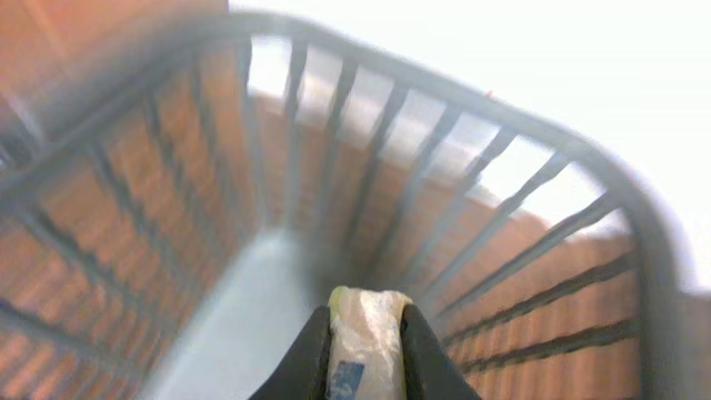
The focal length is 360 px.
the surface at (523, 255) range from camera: 10.4 in
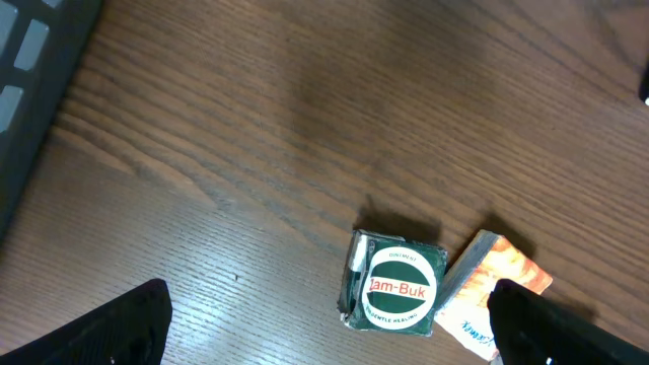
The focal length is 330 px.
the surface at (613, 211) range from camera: 10.1 in
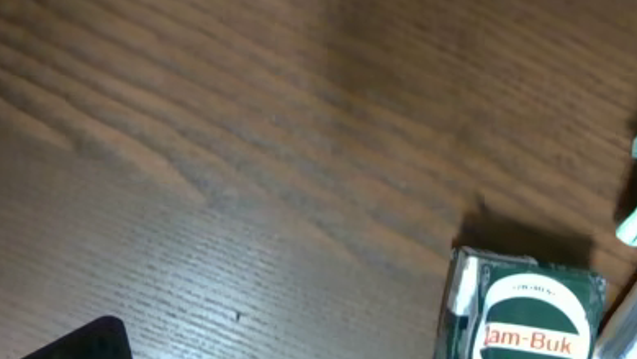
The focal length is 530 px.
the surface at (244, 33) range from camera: 9.2 in
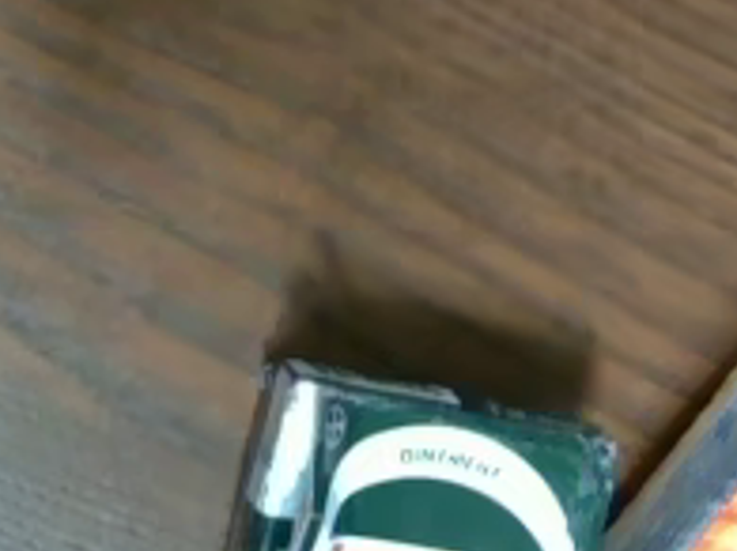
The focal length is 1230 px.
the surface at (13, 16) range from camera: 8.8 in
